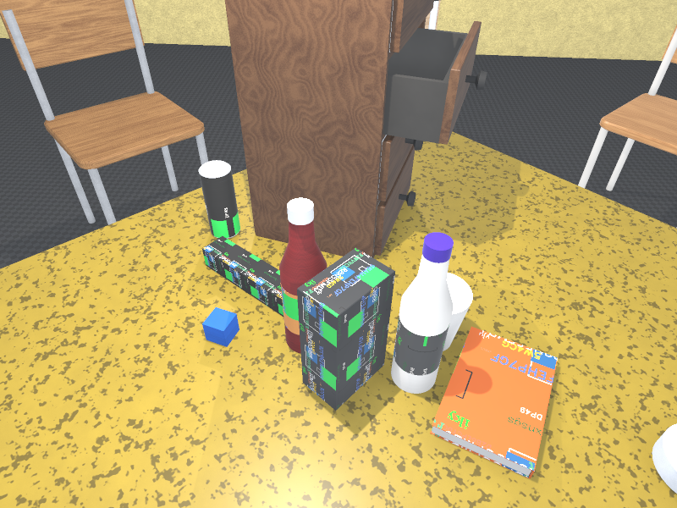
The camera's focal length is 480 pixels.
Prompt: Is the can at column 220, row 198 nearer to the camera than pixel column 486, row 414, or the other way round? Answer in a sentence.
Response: Pixel column 486, row 414 is the nearer one.

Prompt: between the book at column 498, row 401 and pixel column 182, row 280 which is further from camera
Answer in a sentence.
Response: Pixel column 182, row 280 is farther.

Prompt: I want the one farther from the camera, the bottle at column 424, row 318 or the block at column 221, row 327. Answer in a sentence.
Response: The block is the farther one.

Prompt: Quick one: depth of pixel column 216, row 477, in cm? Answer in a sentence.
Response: Its depth is about 53.7 centimeters.

